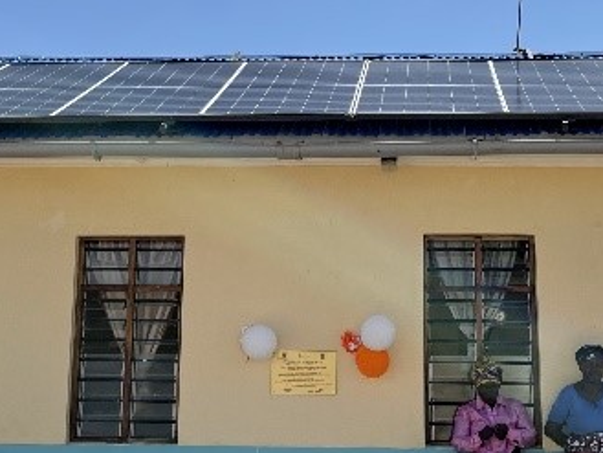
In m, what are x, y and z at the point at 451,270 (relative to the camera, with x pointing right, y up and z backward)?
(1.01, -0.29, -7.12)

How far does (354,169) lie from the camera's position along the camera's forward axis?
7.11 metres

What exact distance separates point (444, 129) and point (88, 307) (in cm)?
278

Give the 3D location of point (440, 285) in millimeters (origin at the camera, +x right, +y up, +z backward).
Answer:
(935, -388, -7117)

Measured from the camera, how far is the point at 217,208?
723 cm

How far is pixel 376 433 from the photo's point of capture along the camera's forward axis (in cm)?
703

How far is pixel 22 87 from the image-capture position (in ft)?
25.5

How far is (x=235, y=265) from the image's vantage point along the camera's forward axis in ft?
23.6

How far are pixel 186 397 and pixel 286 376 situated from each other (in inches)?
26.8

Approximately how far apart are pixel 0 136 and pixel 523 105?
10.7 ft

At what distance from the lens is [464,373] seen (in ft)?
23.3

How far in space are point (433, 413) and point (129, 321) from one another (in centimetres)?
214

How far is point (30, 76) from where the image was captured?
8.32m

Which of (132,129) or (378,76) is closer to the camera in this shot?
(132,129)

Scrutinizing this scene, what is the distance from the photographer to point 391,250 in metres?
7.06

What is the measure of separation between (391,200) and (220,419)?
5.99 ft

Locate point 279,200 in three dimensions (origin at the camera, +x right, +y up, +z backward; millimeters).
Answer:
(-146, 178, -7173)

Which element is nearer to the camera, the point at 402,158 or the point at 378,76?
the point at 402,158

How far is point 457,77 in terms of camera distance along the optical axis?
7.72 m

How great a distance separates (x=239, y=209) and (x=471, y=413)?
2030mm
